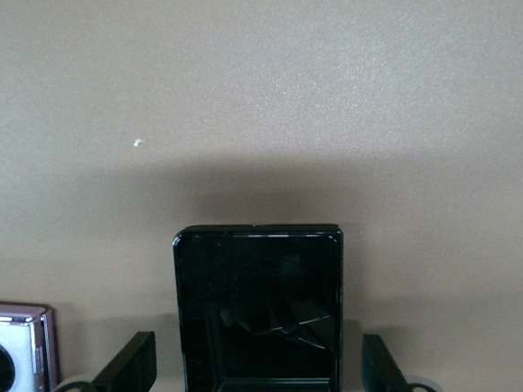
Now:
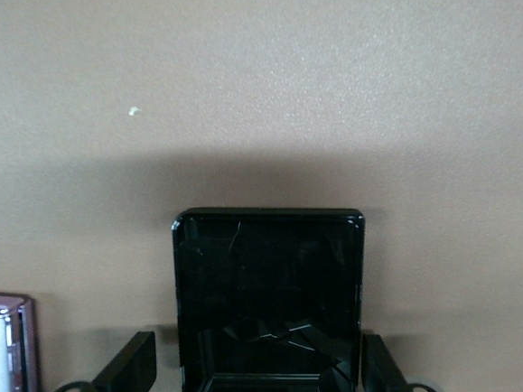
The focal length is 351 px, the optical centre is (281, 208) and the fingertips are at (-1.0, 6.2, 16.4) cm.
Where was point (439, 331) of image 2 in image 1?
[432, 325]
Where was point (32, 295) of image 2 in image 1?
[52, 305]
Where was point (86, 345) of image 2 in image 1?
[100, 348]
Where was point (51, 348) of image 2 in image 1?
[70, 351]
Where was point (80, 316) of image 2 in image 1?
[95, 322]
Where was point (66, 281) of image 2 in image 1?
[82, 291]
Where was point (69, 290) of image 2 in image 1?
[84, 299]
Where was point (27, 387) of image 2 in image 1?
[49, 387]
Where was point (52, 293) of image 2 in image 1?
[70, 302]
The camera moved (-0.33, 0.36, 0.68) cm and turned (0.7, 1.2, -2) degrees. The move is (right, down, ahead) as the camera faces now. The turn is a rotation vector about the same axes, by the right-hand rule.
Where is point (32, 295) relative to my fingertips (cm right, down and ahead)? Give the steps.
In image 1: (52, 305)
Lens distortion: small
With the camera's turn undone = (52, 305) rotated by (-0.7, -1.2, 2) degrees = (37, 303)
Disparity in y = 303 − 295 = 8 px, too small to triangulate
Depth ≈ 14.6 cm
Right of the camera ≈ -10.5 cm
Down from the camera ≈ 3.7 cm
From the fingertips = (right, down, depth) − fingertips = (-10.5, 3.7, 14.6) − (-1.0, 6.2, 16.4) = (-9.5, -2.5, -1.8) cm
Between the fingers? no
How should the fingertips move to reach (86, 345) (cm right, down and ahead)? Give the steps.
In image 1: (100, 348)
Lens distortion: small
With the camera's turn undone = (100, 348) rotated by (-0.7, -1.2, 2) degrees = (85, 348)
Disparity in y = 348 − 345 = 3 px, too small to triangulate
Depth ≈ 15.1 cm
Right of the camera = (x − centre x) × depth ÷ focal length = (86 − 281) × 15.1 ÷ 351 = -8.4 cm
Down from the camera = (y − centre y) × depth ÷ focal length = (345 − 208) × 15.1 ÷ 351 = 5.9 cm
From the fingertips = (right, down, depth) − fingertips = (-8.4, 5.9, 15.1) − (-1.0, 6.2, 16.4) = (-7.4, -0.3, -1.3) cm
Between the fingers? no
